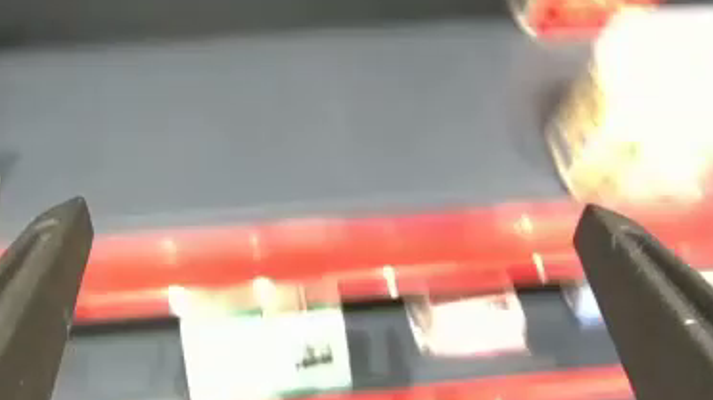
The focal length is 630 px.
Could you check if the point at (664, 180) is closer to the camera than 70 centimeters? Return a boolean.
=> True
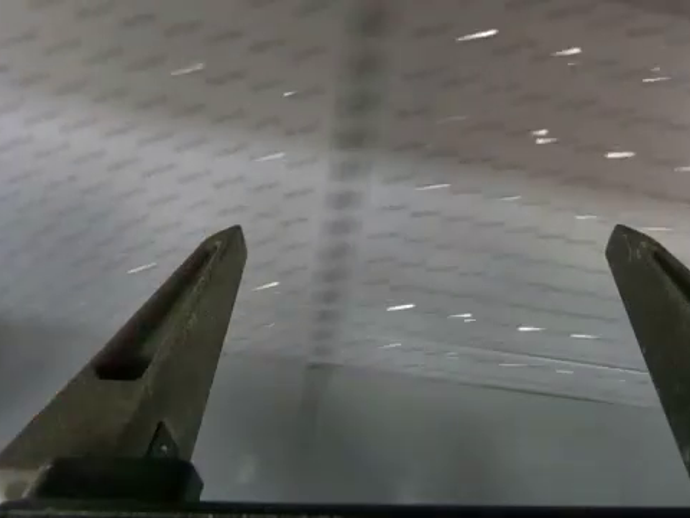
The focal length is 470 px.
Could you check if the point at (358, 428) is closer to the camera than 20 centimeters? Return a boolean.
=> False
